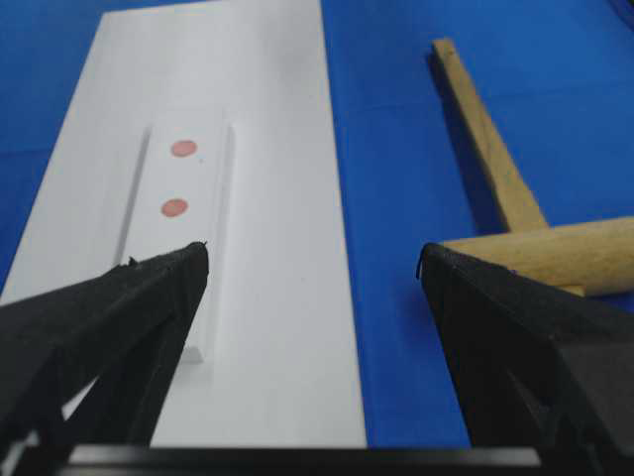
Let me know the depth of the spot at pixel [522, 308].
108 millimetres
Along the viewing direction, how far away is the spot at pixel [133, 400]?
129 millimetres
Of the spot at pixel [262, 177] and the spot at pixel [480, 265], which has the smaller depth?
the spot at pixel [480, 265]
